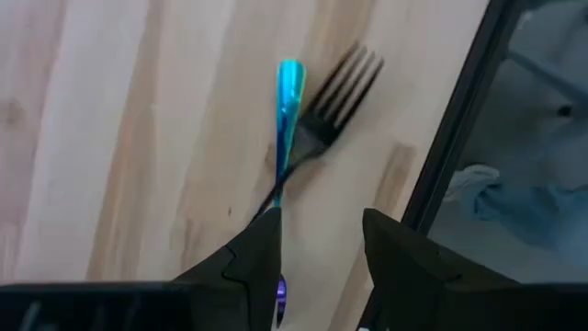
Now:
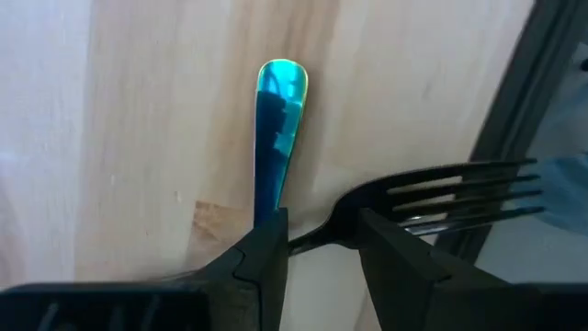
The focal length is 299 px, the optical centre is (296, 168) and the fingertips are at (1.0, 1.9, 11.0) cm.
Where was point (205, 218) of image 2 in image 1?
[272, 156]
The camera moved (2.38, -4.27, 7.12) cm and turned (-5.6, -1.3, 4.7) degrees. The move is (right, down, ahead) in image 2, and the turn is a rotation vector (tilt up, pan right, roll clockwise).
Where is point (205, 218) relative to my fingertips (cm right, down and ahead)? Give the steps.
In image 1: (272, 156)
Lens distortion: small
Corrected for the turn = (272, 156) rotated by (5.6, 1.3, -4.7) degrees = (277, 128)
Parallax in y = 128 − 218 = -90 px
Pixels from centre = 128 − 168 = -40 px
Depth = (focal length × move down − pixels from centre × move ahead) ÷ parallax = (299 × (-4.27) − (-40) × 7.12) ÷ (-90) = (-1276.73 − (-284.8)) ÷ (-90) = -991.93 ÷ (-90) = 11.0 cm
Right of the camera = (x − centre x) × depth ÷ focal length = (205 − 296) × 11.0 ÷ 299 = -3.3 cm
Down from the camera = (y − centre y) × depth ÷ focal length = (218 − 168) × 11.0 ÷ 299 = 1.8 cm
From the fingertips = (right, down, depth) − fingertips = (-3.3, 1.8, 11.0) − (1.0, 1.9, 11.0) = (-4.3, -0.1, 0.0) cm
Would closing now pinch that exact spot? maybe
